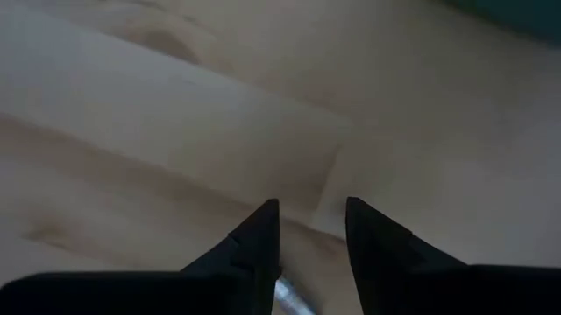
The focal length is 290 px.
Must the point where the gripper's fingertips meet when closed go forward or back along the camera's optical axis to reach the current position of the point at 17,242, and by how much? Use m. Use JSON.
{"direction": "forward", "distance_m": 0.018}

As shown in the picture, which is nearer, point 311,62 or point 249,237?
point 249,237

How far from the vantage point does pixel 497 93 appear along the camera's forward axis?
0.328ft

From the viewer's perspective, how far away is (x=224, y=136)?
0.110m

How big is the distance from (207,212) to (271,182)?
30 mm

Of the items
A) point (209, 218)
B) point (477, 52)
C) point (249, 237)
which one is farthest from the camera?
point (209, 218)

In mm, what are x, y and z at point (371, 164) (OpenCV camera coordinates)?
(34, 3, 109)

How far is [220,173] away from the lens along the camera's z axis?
0.372 ft

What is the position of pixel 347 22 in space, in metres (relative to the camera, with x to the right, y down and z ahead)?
(0.022, -0.047, 0.097)

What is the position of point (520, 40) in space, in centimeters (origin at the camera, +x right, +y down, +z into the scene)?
(8.0, -4.0, 9.5)

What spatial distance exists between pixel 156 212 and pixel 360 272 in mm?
84

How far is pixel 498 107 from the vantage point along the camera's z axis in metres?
0.101

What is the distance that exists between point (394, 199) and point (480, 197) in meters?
0.033

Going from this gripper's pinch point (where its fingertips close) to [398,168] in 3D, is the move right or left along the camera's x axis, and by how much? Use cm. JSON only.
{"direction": "right", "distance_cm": 3.3}

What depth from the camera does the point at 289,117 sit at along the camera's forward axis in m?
0.106

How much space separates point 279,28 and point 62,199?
0.114m

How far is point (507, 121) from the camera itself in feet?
0.335

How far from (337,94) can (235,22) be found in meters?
0.044

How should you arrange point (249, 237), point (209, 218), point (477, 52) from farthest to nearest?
point (209, 218), point (477, 52), point (249, 237)

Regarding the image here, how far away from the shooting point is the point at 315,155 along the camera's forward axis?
109 millimetres

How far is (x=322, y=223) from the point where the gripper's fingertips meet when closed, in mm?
12

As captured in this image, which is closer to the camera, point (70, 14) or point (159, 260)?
point (70, 14)

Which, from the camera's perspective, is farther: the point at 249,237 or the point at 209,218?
the point at 209,218

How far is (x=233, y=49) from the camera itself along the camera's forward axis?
10.2 centimetres

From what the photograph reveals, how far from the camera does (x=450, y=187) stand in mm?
109

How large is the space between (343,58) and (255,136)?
4.3cm

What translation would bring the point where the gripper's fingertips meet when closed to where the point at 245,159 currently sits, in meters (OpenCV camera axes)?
(-0.025, -0.018, 0.002)
